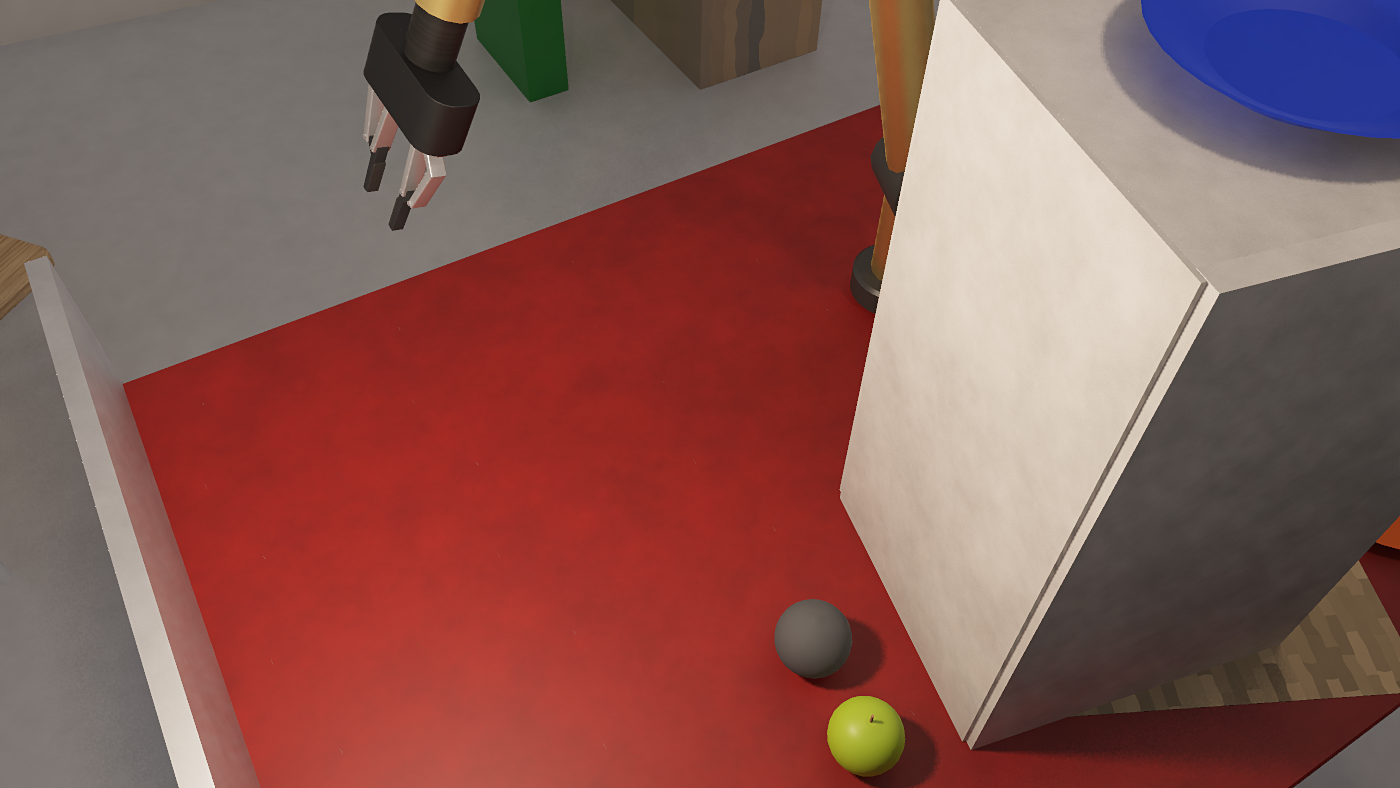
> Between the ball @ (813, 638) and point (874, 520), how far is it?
roughly 0.140 metres
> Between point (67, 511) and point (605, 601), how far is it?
roughly 1.557 metres
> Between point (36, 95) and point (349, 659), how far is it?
roughly 2.659 metres
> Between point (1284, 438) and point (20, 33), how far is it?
roughly 3.465 metres
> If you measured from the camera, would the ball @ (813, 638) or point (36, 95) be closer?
The ball @ (813, 638) is in front.
